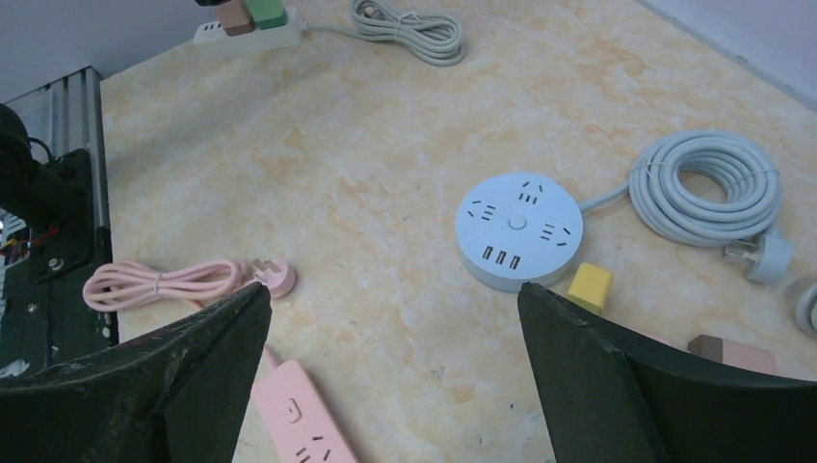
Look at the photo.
The plug at (764, 256) is on the left or the right of the end effector? -> right
Give me the depth of the plug at (764, 256). Report lengths in inches. -> 12.0
